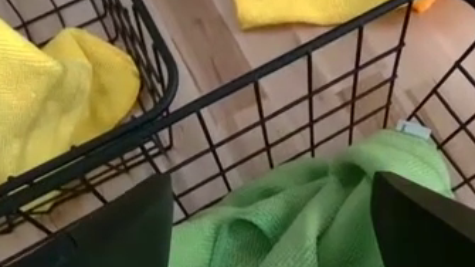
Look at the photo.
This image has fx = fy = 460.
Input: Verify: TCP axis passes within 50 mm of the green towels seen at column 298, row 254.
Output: no
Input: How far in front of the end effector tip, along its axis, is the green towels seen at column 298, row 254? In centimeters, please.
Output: 7.0 cm
